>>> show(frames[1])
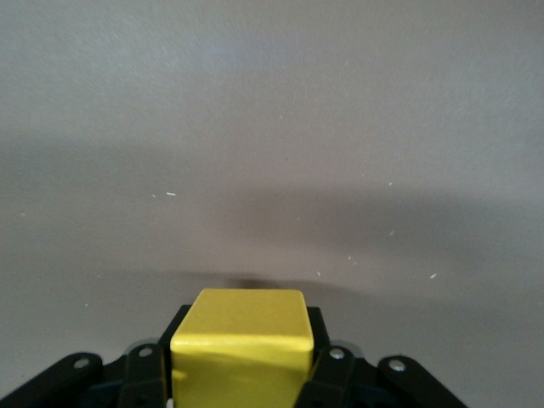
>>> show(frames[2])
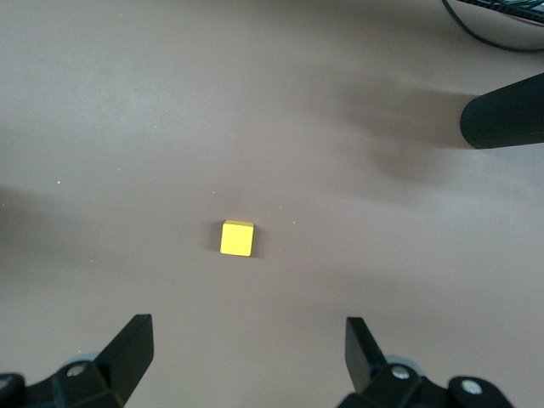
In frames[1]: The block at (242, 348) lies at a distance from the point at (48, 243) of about 0.137m.
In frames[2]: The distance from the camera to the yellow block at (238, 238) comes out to 0.530m.
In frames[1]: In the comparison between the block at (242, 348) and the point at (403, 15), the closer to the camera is the block at (242, 348).
